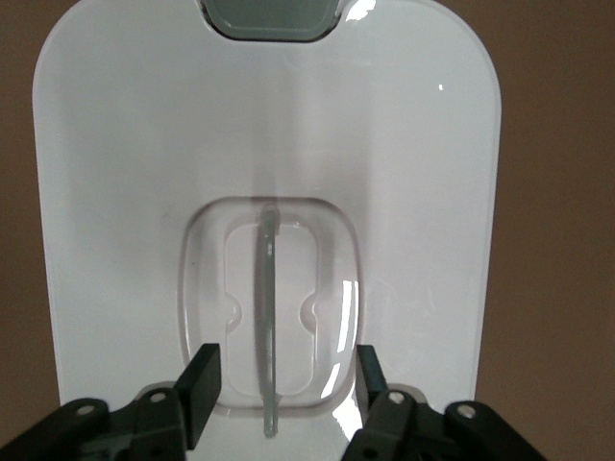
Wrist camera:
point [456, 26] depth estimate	18 centimeters.
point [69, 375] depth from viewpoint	20 centimeters.
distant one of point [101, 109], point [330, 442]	Point [330, 442].
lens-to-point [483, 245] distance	20 centimeters.
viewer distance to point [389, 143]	18 centimeters.
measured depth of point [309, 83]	18 centimeters.
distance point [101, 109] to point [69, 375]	14 centimeters.
